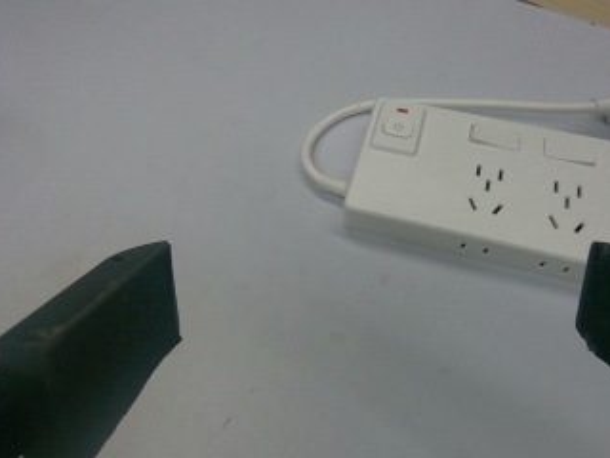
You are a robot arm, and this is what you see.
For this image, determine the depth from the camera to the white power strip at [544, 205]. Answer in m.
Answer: Somewhere near 0.22 m.
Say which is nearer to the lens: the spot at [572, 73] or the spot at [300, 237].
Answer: Closer: the spot at [300, 237]
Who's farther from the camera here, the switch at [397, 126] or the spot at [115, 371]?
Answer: The switch at [397, 126] sits farther back.
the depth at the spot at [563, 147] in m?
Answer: It's roughly 0.23 m from the lens.
